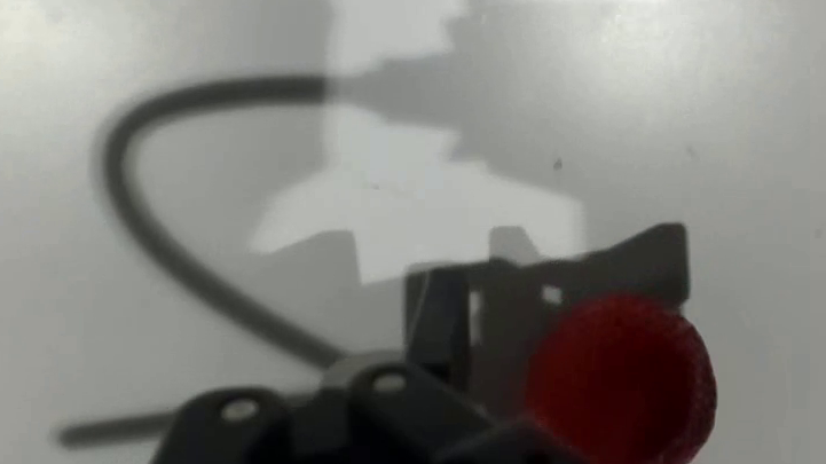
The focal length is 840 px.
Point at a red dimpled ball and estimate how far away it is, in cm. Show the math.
Position in the image: (619, 378)
Opposite edges: (552, 329), (706, 439)
Span in the image = √((706 − 552)² + (439 − 329)²) = 189 px
True span ≈ 4.4 cm
Distance = focal length × true span ÷ span in the image = 840 × 4.4 ÷ 189 = 19.6 cm
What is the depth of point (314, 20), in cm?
19.4
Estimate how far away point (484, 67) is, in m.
0.204
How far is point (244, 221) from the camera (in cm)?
19.8
